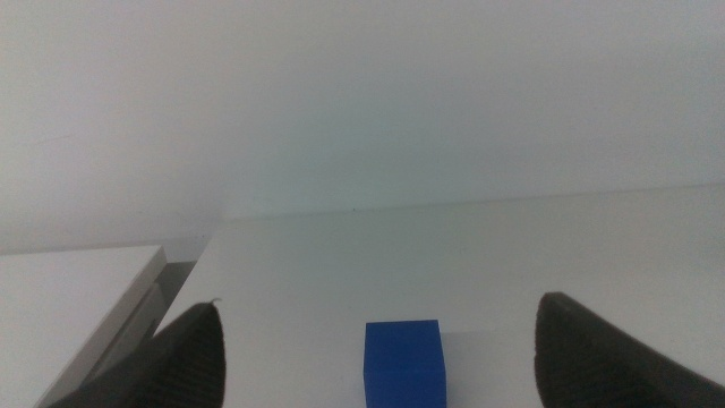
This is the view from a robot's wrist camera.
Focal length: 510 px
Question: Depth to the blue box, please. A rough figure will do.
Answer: About 317 millimetres.

